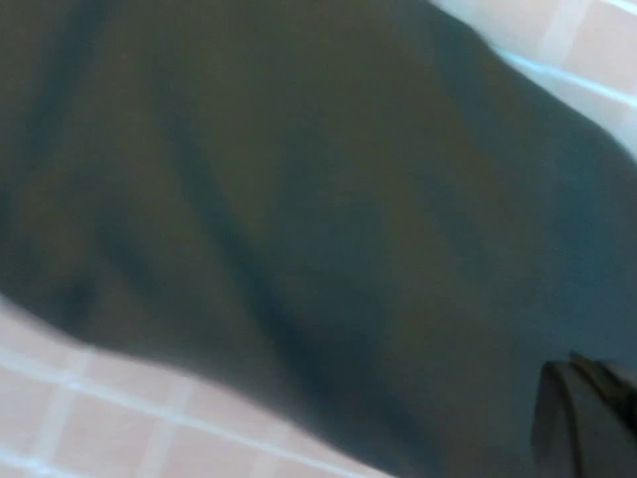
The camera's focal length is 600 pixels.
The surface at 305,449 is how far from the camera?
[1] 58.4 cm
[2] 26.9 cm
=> [2]
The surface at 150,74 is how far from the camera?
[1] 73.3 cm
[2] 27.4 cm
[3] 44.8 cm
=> [2]
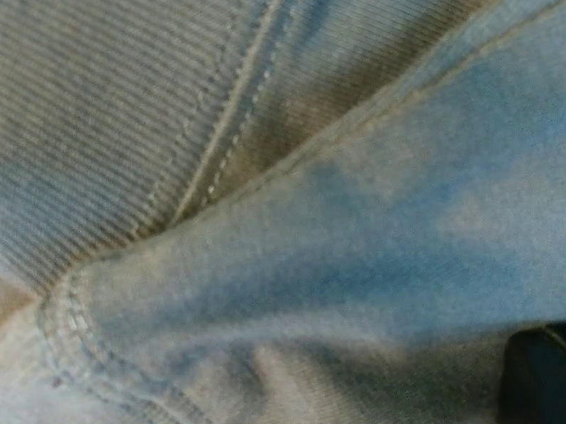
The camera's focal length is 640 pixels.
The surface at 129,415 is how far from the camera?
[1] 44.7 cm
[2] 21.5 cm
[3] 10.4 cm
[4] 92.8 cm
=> [3]
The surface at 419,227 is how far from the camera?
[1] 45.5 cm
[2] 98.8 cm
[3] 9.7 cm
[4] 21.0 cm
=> [3]
